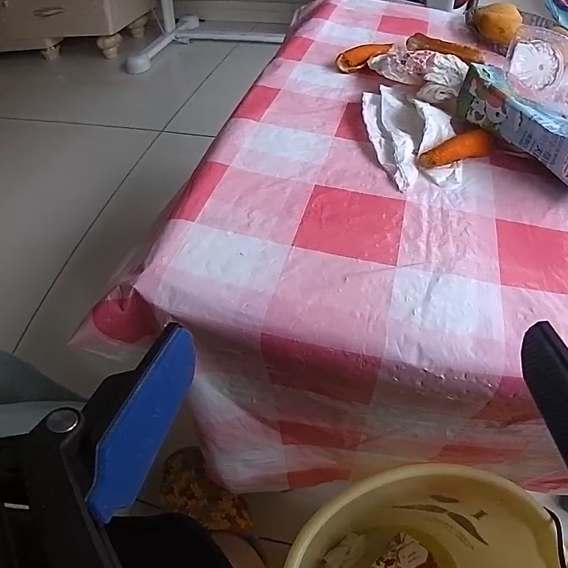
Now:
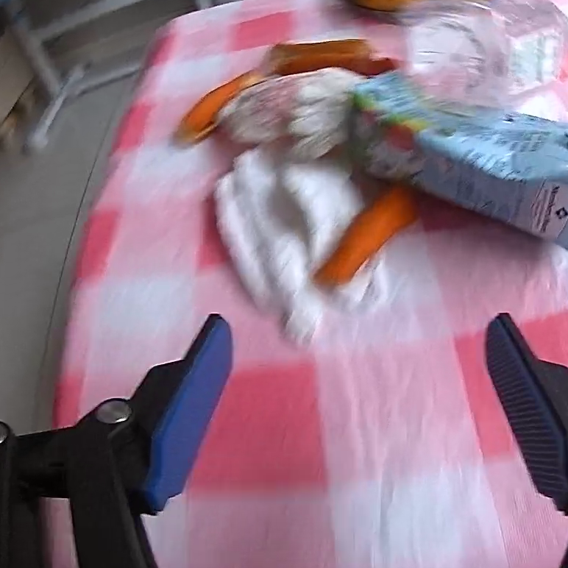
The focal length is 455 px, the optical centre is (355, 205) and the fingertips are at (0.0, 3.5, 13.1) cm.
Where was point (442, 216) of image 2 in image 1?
[504, 160]
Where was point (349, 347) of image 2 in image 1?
[430, 201]
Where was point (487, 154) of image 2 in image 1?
[545, 120]
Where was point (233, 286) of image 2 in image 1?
[360, 150]
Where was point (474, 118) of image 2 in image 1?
[542, 105]
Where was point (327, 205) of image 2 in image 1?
[435, 124]
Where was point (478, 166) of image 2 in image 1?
[538, 123]
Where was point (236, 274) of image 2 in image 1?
[364, 144]
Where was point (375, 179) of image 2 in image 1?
[469, 123]
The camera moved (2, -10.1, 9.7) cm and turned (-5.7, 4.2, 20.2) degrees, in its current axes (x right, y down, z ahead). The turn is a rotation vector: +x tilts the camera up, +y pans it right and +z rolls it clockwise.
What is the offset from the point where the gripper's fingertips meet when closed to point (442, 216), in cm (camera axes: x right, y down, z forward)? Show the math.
Same point in image 1: (504, 160)
Lens distortion: small
Corrected for the turn = (504, 160) rotated by (5.7, -4.2, -20.2) degrees = (439, 73)
Shift in y = 73 − 216 = -143 px
Pixels from centre = 73 − 205 = -132 px
Depth = (focal length × move down − pixels from centre × move ahead) / shift = (455 × (-10.1) − (-132) × 9.7) / (-143) = (-4595.5 − (-1280.4)) / (-143) = -3315.1 / (-143) = 23.2 cm
Right of the camera = (x − centre x) × depth / focal length = (442 − 355) × 23.2 / 455 = 4.4 cm
Down from the camera = (y − centre y) × depth / focal length = (216 − 205) × 23.2 / 455 = 0.6 cm
From the fingertips = (right, down, depth) − fingertips = (4.4, 0.6, 23.2) − (0.0, 3.5, 13.1) = (4.4, -2.9, 10.1) cm
Between the fingers? no
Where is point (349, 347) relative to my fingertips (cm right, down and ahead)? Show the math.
Same point in image 1: (430, 201)
Lens distortion: small
Corrected for the turn = (430, 201) rotated by (5.7, -4.2, -20.2) degrees = (383, 137)
Shift in y = 137 − 347 = -210 px
Pixels from centre = 137 − 205 = -68 px
Depth = (focal length × move down − pixels from centre × move ahead) / shift = (455 × (-10.1) − (-68) × 9.7) / (-210) = (-4595.5 − (-659.6)) / (-210) = -3935.9 / (-210) = 18.7 cm
Right of the camera ≈ -0.2 cm
Down from the camera ≈ 6.1 cm
From the fingertips = (right, down, depth) − fingertips = (-0.2, 6.1, 18.7) − (0.0, 3.5, 13.1) = (-0.2, 2.6, 5.6) cm
Between the fingers? no
